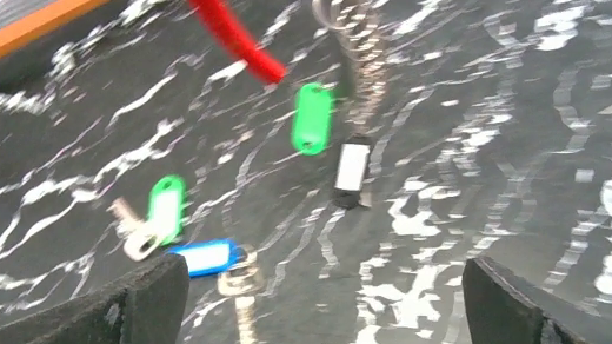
the green key @ [313, 103] side-to-side offset: 0.01 metres left
